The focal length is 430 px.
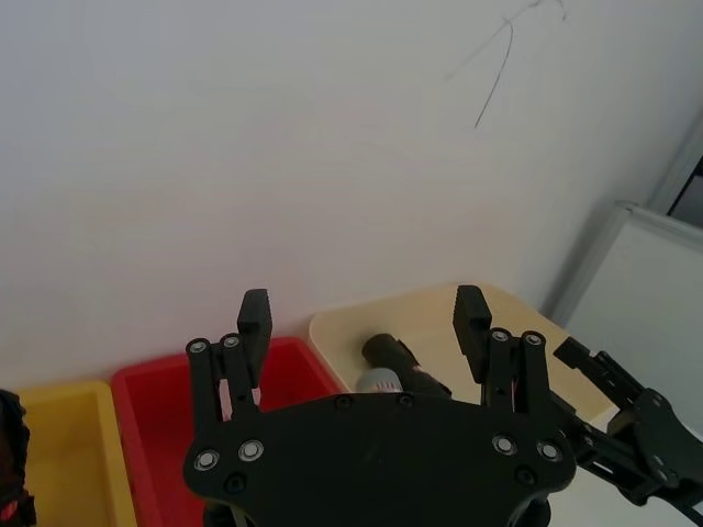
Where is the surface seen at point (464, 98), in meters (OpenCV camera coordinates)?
(0.118, -0.173, 0.447)

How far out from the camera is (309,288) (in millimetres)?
469

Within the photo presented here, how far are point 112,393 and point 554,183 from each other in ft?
2.000

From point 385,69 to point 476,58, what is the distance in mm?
113

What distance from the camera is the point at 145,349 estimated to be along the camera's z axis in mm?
376

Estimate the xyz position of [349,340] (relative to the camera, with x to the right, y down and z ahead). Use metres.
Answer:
(-0.001, 0.095, 0.543)

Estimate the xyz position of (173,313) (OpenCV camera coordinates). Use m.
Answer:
(-0.154, 0.042, 0.375)

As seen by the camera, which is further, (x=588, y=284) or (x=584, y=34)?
(x=588, y=284)

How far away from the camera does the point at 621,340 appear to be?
741 mm

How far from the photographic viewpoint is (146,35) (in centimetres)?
26.2

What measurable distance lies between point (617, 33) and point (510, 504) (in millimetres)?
627

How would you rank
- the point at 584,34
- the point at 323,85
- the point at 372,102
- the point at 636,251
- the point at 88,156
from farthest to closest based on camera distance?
the point at 636,251, the point at 584,34, the point at 372,102, the point at 323,85, the point at 88,156

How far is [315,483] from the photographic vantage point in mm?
100

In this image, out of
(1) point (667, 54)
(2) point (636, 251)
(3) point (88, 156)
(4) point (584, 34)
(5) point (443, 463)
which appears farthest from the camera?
(2) point (636, 251)

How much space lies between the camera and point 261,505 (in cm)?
9.6

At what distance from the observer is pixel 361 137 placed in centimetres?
40.3

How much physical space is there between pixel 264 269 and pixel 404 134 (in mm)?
193

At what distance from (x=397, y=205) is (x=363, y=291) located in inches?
4.51

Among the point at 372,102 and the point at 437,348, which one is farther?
the point at 437,348

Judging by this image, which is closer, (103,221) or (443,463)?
(443,463)

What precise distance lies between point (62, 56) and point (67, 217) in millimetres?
100

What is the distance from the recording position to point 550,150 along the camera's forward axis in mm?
581

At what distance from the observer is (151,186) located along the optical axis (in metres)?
0.310
